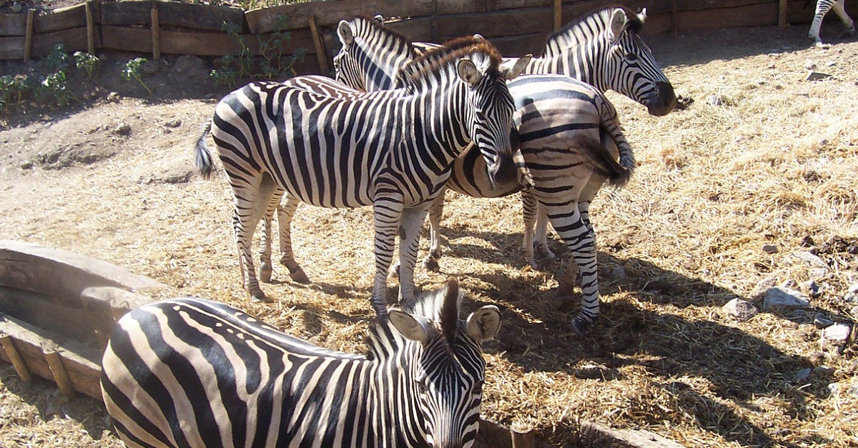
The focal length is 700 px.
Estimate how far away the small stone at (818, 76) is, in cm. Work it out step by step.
Edge pixels: (805, 77), (831, 76)
Actual span ~ 34.3 cm
Apparent span = sqrt((831 - 805)**2 + (77 - 76)**2) = 26 px
Depth = focal length * actual span / apparent span = 700 * 34.3 / 26 = 923.5 cm
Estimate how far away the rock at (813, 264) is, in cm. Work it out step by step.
Edge pixels: (799, 251), (824, 277)
Actual span ~ 30.2 cm
Apparent span = sqrt((824 - 799)**2 + (277 - 251)**2) = 36 px
Depth = focal length * actual span / apparent span = 700 * 30.2 / 36 = 587.2 cm
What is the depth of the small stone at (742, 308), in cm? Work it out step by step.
Edge pixels: (728, 301), (752, 317)
Actual span ~ 23.0 cm
Apparent span = sqrt((752 - 728)**2 + (317 - 301)**2) = 29 px
Depth = focal length * actual span / apparent span = 700 * 23.0 / 29 = 555.2 cm
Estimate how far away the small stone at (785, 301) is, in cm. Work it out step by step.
Edge pixels: (763, 297), (809, 303)
Actual span ~ 36.8 cm
Apparent span = sqrt((809 - 763)**2 + (303 - 297)**2) = 46 px
Depth = focal length * actual span / apparent span = 700 * 36.8 / 46 = 560.0 cm
